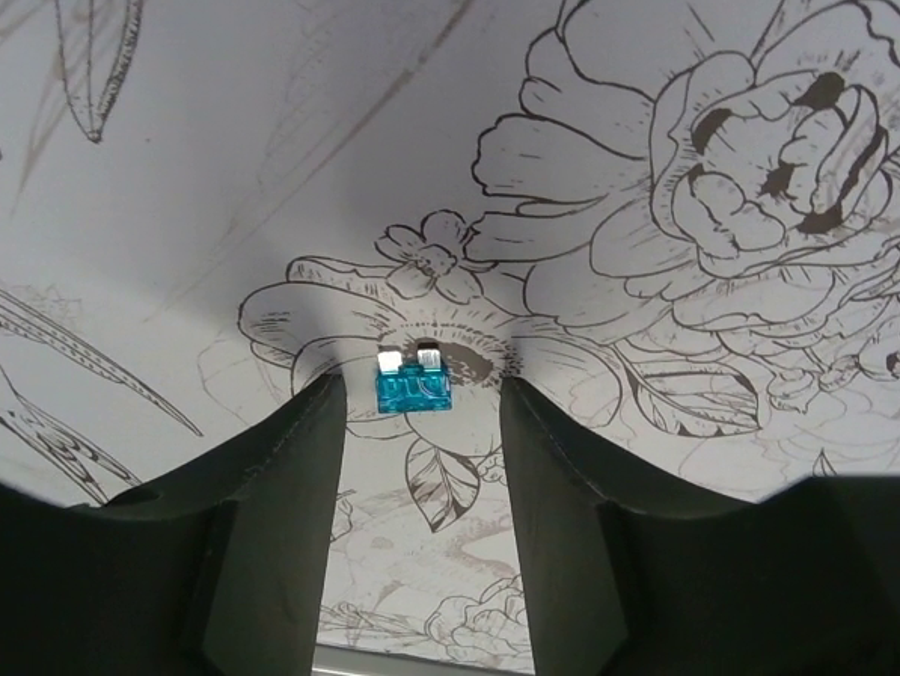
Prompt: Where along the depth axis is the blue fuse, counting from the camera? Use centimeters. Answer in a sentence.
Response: The depth is 14.5cm.

